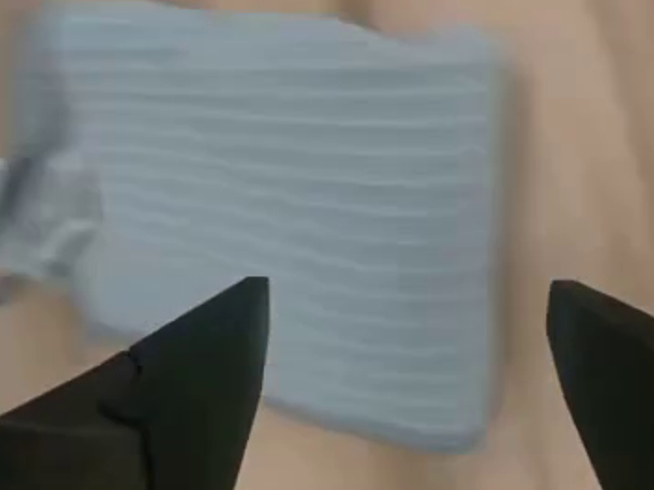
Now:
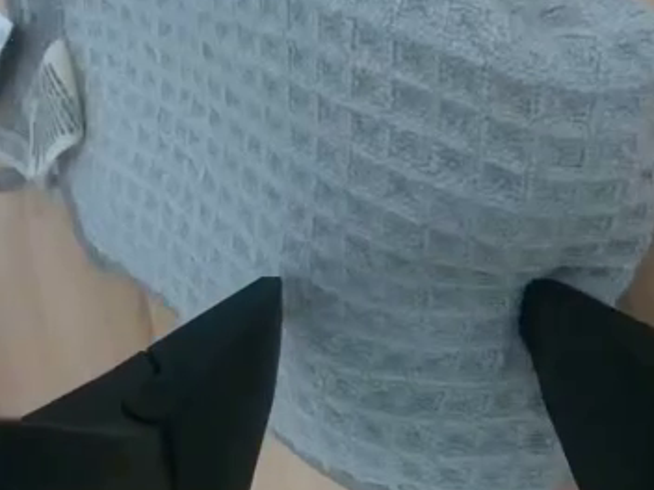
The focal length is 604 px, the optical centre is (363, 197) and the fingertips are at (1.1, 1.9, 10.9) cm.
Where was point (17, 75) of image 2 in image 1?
[23, 192]
